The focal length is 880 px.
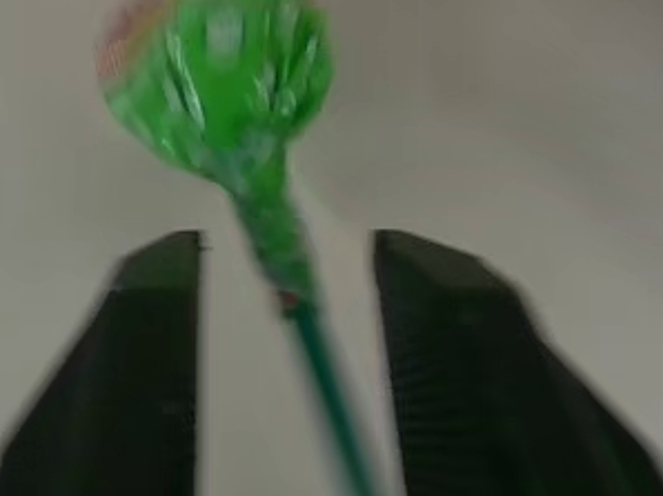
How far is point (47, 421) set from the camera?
0.07 m

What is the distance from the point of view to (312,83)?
0.338 ft

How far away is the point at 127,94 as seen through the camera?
101mm

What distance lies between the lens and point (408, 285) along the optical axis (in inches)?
3.45

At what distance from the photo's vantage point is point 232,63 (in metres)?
0.10

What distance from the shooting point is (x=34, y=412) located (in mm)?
71

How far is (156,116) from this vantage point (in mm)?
100

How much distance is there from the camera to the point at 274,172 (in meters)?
0.11
